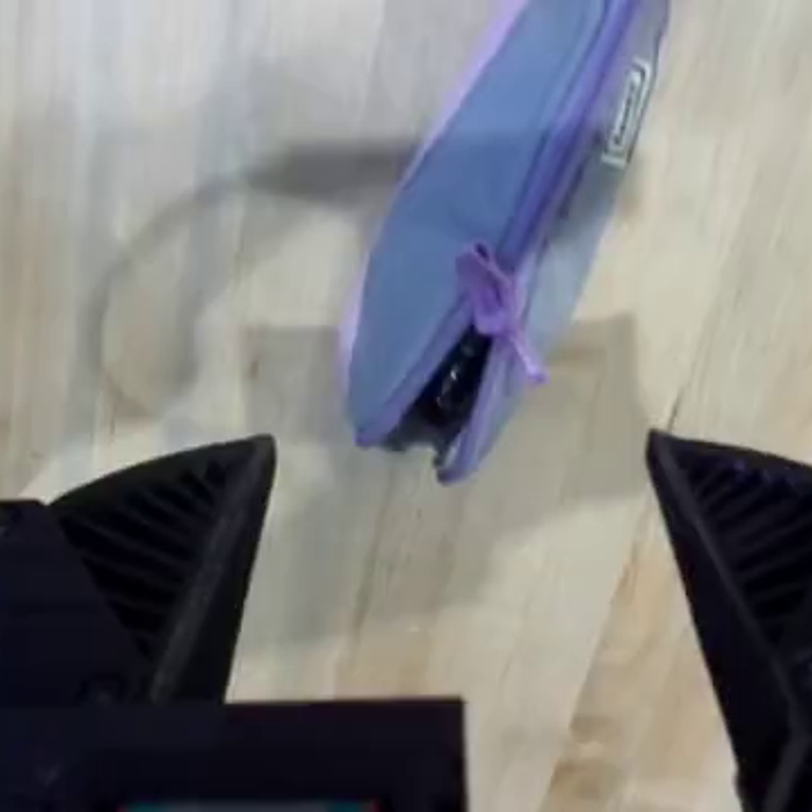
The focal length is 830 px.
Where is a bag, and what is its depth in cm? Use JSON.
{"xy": [495, 226], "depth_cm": 29.5}
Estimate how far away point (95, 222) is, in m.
0.376
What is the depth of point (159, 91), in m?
0.360
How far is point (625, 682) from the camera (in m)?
0.469
